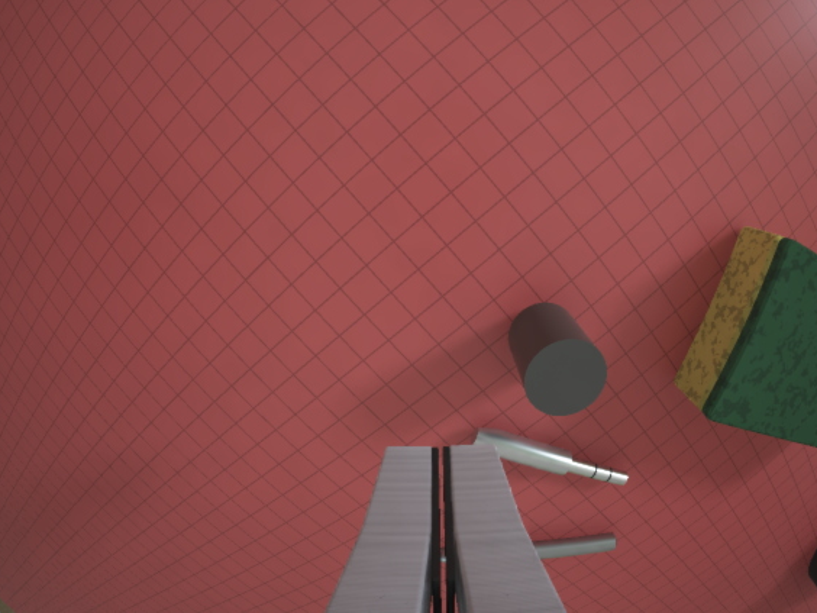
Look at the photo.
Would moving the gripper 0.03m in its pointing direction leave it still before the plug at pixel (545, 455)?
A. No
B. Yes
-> B
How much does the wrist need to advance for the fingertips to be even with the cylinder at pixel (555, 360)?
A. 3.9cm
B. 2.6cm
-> A
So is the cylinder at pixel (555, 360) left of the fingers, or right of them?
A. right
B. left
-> A
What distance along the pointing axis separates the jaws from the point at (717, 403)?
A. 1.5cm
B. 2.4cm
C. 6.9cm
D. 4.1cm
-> D
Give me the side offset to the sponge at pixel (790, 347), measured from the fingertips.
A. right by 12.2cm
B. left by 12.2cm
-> A
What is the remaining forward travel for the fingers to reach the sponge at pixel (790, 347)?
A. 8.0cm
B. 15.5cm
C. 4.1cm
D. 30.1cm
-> C
